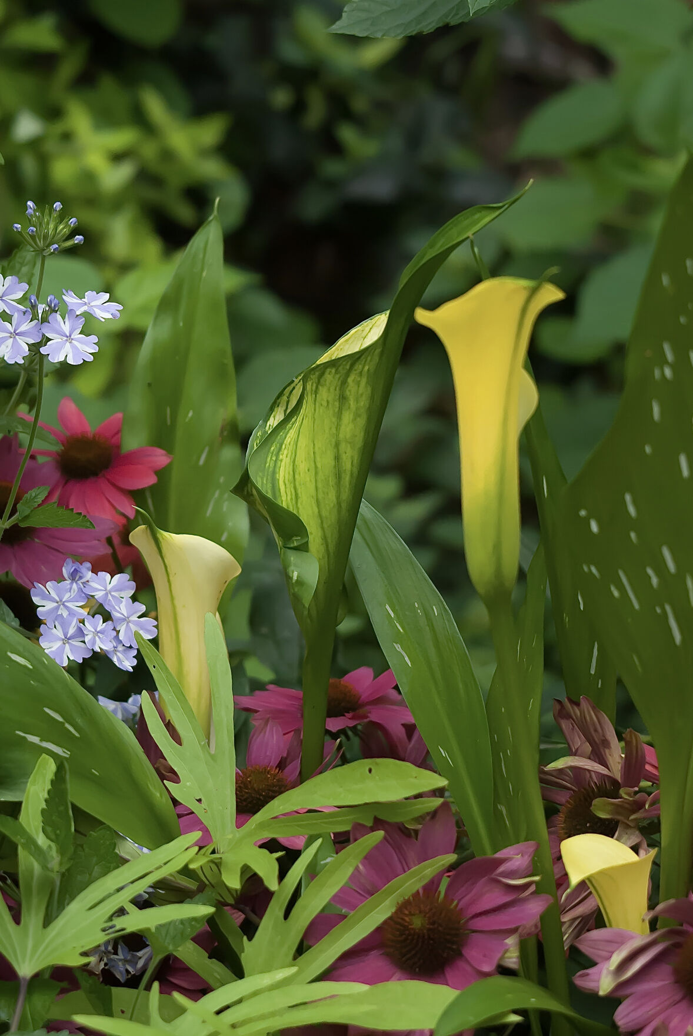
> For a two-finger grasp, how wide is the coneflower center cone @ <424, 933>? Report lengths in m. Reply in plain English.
I'd estimate 0.027 m.
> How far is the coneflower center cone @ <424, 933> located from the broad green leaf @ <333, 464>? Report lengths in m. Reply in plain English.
About 0.162 m apart.
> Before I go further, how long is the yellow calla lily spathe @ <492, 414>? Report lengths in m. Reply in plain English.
0.104 m or so.
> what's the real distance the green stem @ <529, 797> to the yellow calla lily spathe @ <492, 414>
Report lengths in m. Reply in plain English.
Straight line: 0.128 m.
